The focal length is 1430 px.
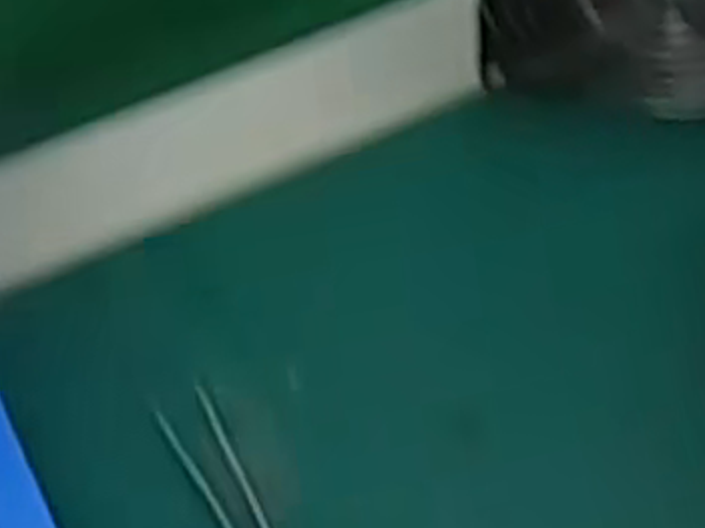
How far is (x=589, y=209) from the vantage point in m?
0.49

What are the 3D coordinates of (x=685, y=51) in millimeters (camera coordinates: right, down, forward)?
(101, -65, 428)

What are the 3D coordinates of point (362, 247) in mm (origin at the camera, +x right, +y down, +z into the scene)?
(4, -5, 484)

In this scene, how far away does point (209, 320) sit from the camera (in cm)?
45.9

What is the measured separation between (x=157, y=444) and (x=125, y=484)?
15 mm

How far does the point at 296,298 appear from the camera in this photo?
0.48m

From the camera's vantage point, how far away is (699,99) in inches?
17.62

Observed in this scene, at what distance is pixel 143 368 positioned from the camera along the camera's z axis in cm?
44.1

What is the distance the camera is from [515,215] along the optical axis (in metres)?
0.49

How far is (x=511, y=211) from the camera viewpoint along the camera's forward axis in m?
0.49

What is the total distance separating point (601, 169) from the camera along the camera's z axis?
0.48 metres

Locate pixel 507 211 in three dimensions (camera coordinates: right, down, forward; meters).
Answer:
(0.053, -0.018, 0.488)

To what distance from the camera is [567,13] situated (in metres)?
0.43
